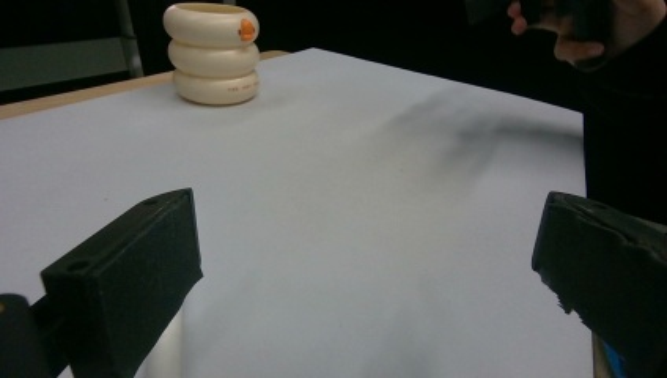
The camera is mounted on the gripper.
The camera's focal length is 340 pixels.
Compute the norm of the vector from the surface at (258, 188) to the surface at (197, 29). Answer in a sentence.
Going straight from the surface at (258, 188) to the surface at (197, 29) covers 0.20 meters.
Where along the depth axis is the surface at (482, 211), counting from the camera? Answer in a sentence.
The surface at (482, 211) is at a depth of 0.28 meters.
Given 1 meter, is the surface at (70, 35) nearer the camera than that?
No.
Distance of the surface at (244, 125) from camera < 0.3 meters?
No.
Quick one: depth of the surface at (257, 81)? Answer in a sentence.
Looking through the camera, the surface at (257, 81) is about 0.43 meters away.
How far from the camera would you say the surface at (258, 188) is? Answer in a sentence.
The scene depth at the surface at (258, 188) is 0.28 meters.
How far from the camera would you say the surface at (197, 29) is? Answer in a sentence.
The surface at (197, 29) is at a depth of 0.36 meters.
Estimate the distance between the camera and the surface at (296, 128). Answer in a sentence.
The distance from the camera to the surface at (296, 128) is 0.38 meters.
